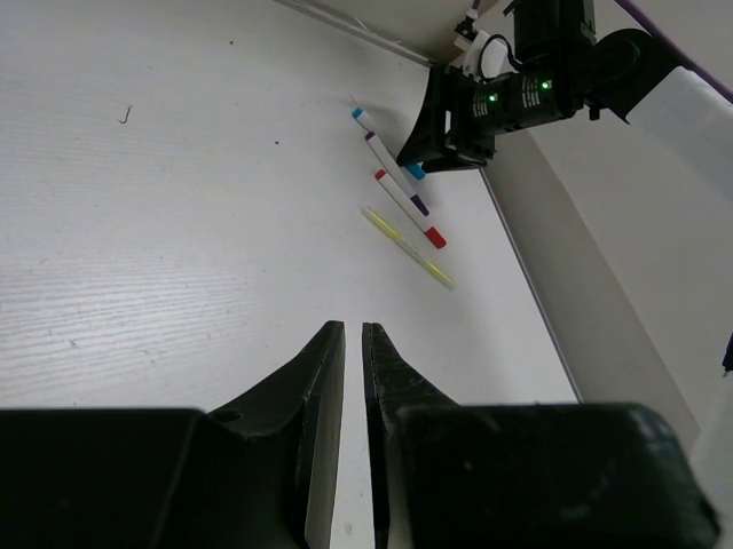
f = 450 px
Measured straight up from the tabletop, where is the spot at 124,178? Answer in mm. 0 millimetres
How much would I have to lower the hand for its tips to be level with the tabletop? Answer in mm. 182 millimetres
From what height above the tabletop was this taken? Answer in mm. 289 millimetres
